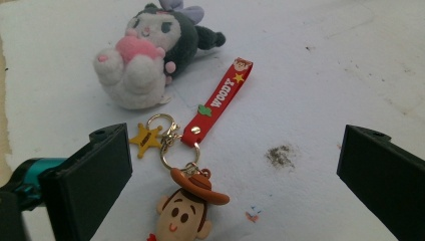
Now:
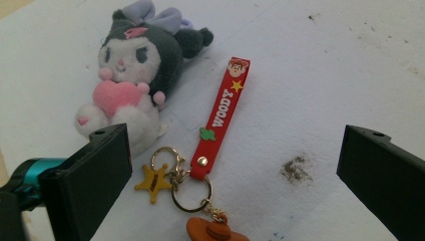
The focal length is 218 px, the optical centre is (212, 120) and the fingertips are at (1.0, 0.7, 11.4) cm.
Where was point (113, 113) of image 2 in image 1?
[130, 59]
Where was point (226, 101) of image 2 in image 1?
[227, 88]
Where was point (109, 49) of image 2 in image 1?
[139, 19]
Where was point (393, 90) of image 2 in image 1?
[371, 112]
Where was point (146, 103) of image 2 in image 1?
[160, 65]
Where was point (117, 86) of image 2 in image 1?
[140, 41]
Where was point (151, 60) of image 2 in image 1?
[173, 32]
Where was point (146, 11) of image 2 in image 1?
[176, 4]
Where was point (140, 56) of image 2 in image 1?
[165, 28]
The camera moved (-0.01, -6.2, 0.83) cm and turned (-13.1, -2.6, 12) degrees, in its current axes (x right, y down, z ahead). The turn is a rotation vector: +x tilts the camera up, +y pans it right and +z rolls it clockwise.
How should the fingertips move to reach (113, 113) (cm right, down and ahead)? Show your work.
Match in image 1: (130, 59)
Lens distortion: small
With the camera's turn undone = (130, 59) rotated by (13.1, 2.6, -12) degrees = (118, 22)
Parallax in y = 22 - 113 = -91 px
Pixels from centre = 22 - 120 = -98 px
Depth = (focal length * move down - pixels from centre * move ahead) / parallax = (218 * (-6.2) - (-98) * 0.83) / (-91) = (-1351.6 - (-81.34)) / (-91) = -1270.26 / (-91) = 14.0 cm
Right of the camera = (x - centre x) * depth / focal length = (113 - 212) * 14.0 / 218 = -6.4 cm
Down from the camera = (y - centre y) * depth / focal length = (113 - 120) * 14.0 / 218 = -0.4 cm
From the fingertips = (right, down, depth) - fingertips = (-6.4, -0.4, 14.0) - (1.0, 0.7, 11.4) = (-7.4, -1.1, 2.6) cm
Between the fingers? no
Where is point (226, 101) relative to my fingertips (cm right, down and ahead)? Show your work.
Match in image 1: (227, 88)
Lens distortion: small
With the camera's turn undone = (227, 88) rotated by (13.1, 2.6, -12) degrees = (225, 31)
Parallax in y = 31 - 101 = -70 px
Pixels from centre = 31 - 120 = -89 px
Depth = (focal length * move down - pixels from centre * move ahead) / parallax = (218 * (-6.2) - (-89) * 0.83) / (-70) = (-1351.6 - (-73.87)) / (-70) = -1277.73 / (-70) = 18.3 cm
Right of the camera = (x - centre x) * depth / focal length = (226 - 212) * 18.3 / 218 = 1.2 cm
Down from the camera = (y - centre y) * depth / focal length = (101 - 120) * 18.3 / 218 = -1.6 cm
From the fingertips = (right, down, depth) - fingertips = (1.2, -1.6, 18.3) - (1.0, 0.7, 11.4) = (0.2, -2.3, 6.9) cm
Between the fingers? no
